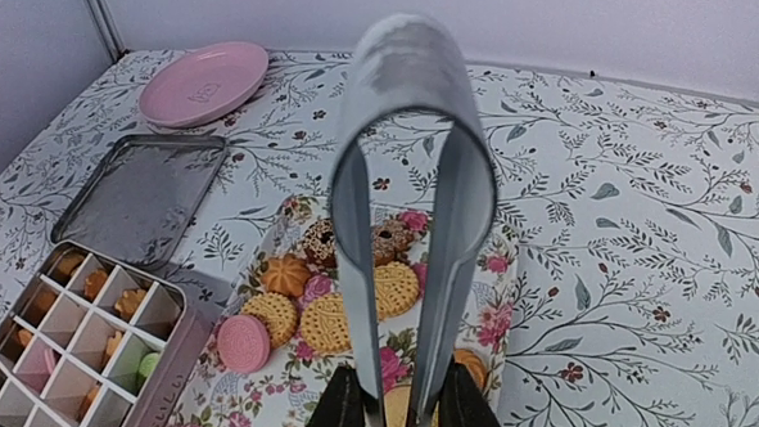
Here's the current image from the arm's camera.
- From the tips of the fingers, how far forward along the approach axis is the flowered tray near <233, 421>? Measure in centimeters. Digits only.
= 9.1
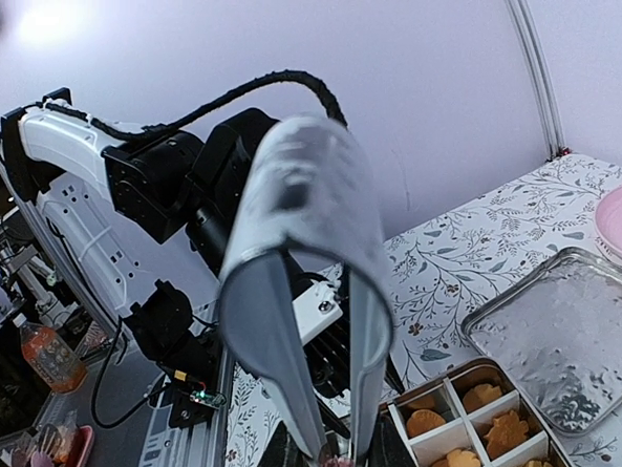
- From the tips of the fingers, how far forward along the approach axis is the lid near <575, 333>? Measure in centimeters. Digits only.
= 15.6
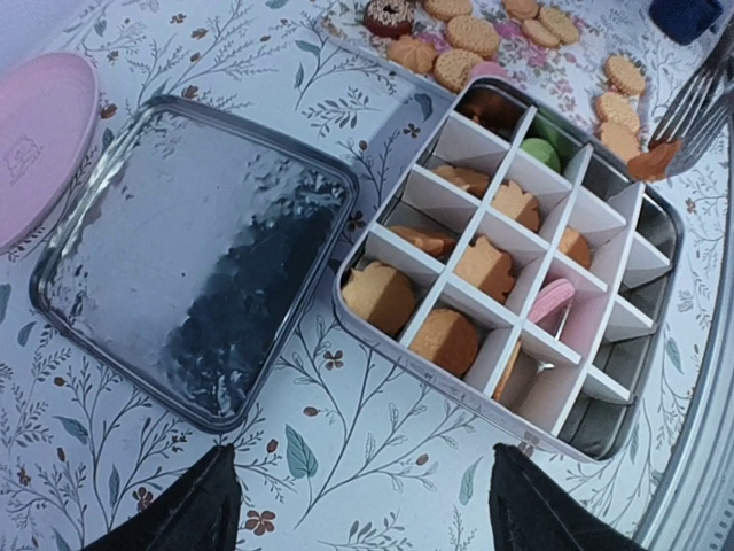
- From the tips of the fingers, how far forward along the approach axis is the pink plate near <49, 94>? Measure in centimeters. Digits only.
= 23.2
